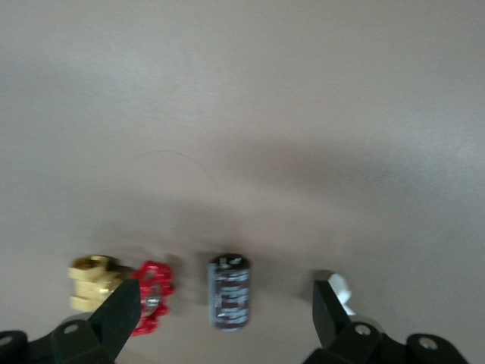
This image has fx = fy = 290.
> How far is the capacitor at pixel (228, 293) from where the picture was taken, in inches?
approximately 7.9 in
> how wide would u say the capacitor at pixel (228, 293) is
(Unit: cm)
approximately 2.9 cm
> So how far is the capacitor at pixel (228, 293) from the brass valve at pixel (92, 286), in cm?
approximately 9.9 cm
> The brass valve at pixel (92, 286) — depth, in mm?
approximately 209 mm
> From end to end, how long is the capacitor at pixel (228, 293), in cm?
approximately 5.3 cm
